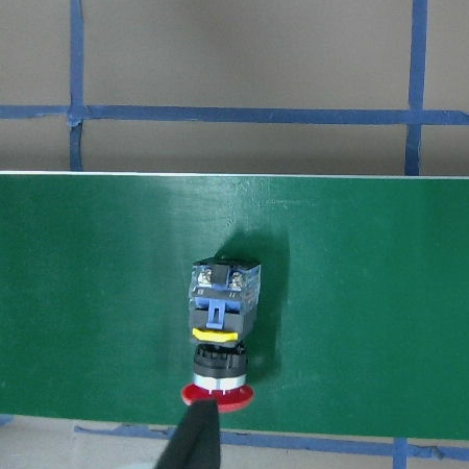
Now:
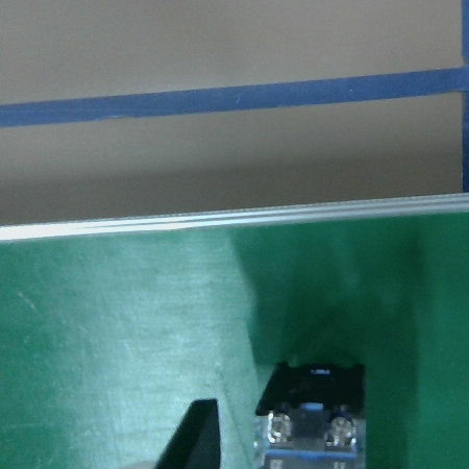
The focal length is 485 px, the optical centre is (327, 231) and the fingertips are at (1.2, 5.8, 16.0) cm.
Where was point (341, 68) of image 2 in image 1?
[335, 104]
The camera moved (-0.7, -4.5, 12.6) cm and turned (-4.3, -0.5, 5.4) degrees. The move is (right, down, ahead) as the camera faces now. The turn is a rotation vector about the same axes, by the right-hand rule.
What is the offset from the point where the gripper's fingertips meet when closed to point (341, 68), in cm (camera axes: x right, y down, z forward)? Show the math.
In image 1: (335, 104)
Lens distortion: small
Without the rotation = (335, 104) rotated by (4.3, 0.5, -5.4) degrees = (325, 64)
Disparity in x = 325 - 341 = -16 px
Pixels from centre = 325 - 327 = -2 px
Depth = (focal length × move right - pixels from centre × move ahead) / disparity = (485 × (-0.7) - (-2) × 12.6) / (-16) = (-339.5 - (-25.2)) / (-16) = -314.3 / (-16) = 19.6 cm
Right of the camera = (x - centre x) × depth / focal length = (341 - 327) × 19.6 / 485 = 0.6 cm
Down from the camera = (y - centre y) × depth / focal length = (68 - 231) × 19.6 / 485 = -6.6 cm
From the fingertips = (right, down, depth) - fingertips = (0.6, -6.6, 19.6) - (1.2, 5.8, 16.0) = (-0.6, -12.4, 3.6) cm
Is that point where the fingertips would close? no
